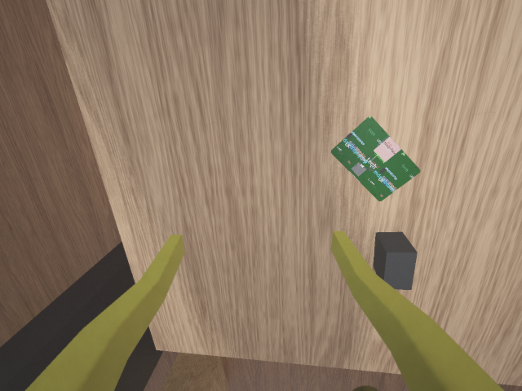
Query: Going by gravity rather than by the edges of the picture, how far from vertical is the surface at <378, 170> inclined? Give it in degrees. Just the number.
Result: 90
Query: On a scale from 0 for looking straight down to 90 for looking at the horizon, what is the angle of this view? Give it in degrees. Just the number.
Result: 24
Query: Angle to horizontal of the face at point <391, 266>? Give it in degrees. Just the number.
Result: 0
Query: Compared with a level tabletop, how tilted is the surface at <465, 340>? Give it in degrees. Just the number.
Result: 0
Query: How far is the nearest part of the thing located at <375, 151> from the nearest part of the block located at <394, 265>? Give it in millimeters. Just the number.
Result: 42
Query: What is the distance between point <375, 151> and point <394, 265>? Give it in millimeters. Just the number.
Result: 128
